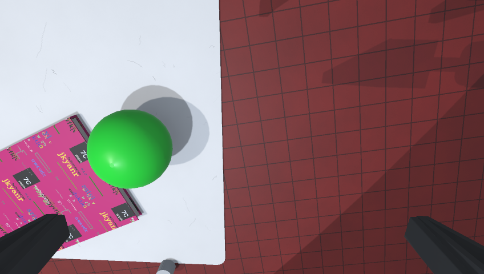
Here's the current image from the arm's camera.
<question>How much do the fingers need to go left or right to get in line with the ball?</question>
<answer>8.0 cm left</answer>
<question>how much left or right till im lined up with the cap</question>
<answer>8.2 cm left</answer>
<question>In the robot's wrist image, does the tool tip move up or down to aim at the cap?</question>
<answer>down</answer>
